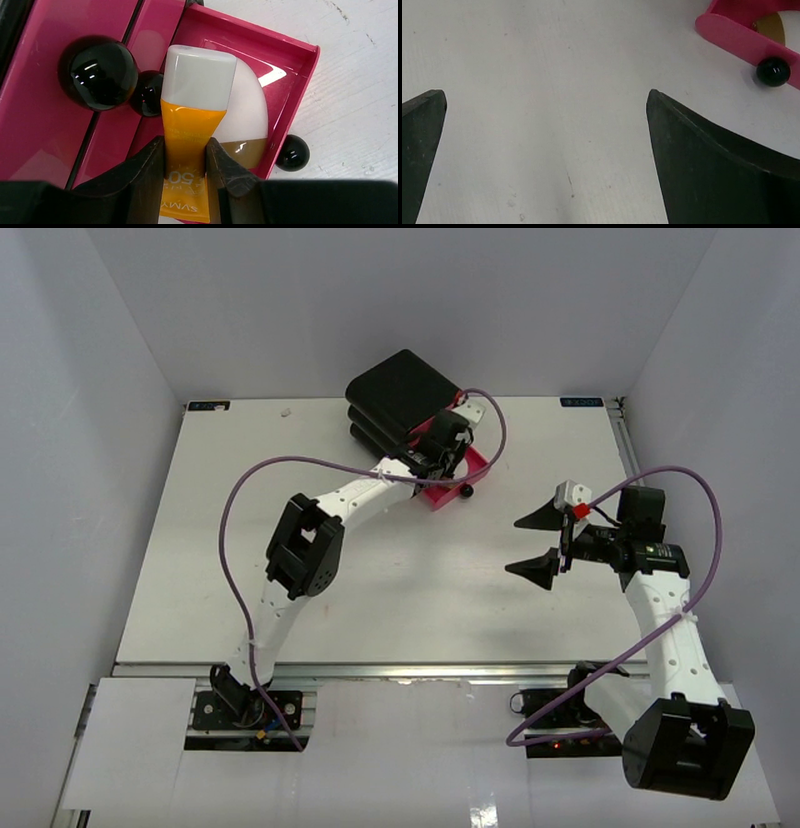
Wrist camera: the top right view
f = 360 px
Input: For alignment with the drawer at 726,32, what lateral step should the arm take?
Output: right by 7.0 in
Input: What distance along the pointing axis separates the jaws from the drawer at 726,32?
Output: 7.0 in
